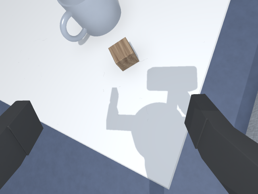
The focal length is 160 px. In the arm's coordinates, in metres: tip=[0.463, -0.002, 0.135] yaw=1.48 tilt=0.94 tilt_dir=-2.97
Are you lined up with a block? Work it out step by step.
Block: pixel (123, 54)
Spot straight below the gripper: (154, 127)
Gap right in the picture ~ -0.032 m
Gap up in the picture ~ 0.106 m
Picture right, in the arm's axes = (cos(yaw), sin(yaw)) = (cos(1.48), sin(1.48)) = (0.091, 0.996)
Picture up, in the arm's axes = (-sin(yaw), cos(yaw)) = (-0.996, 0.091)
Move = gap right * picture right + gap up * picture up = -0.032 * (0.091, 0.996) + 0.106 * (-0.996, 0.091) = (-0.108, -0.022) m
New position = tip + move = (0.463, -0.002) + (-0.108, -0.022) = (0.355, -0.024) m
Distance to move = sqrt((-0.108)**2 + (-0.022)**2) = 0.110 m
Lined up (within 0.02 m)? 0.110 >= 0.02, so no
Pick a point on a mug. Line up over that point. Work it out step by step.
Mug: pixel (90, 17)
Spot straight below the gripper: (154, 127)
Gap right in the picture ~ -0.082 m
Gap up in the picture ~ 0.177 m
Picture right, in the arm's axes = (cos(yaw), sin(yaw)) = (cos(1.48), sin(1.48)) = (0.091, 0.996)
Picture up, in the arm's axes = (-sin(yaw), cos(yaw)) = (-0.996, 0.091)
Move = gap right * picture right + gap up * picture up = -0.082 * (0.091, 0.996) + 0.177 * (-0.996, 0.091) = (-0.184, -0.066) m
New position = tip + move = (0.463, -0.002) + (-0.184, -0.066) = (0.279, -0.068) m
Distance to move = sqrt((-0.184)**2 + (-0.066)**2) = 0.195 m
Lined up before the move (within 0.02 m)? 0.195 >= 0.02, so no
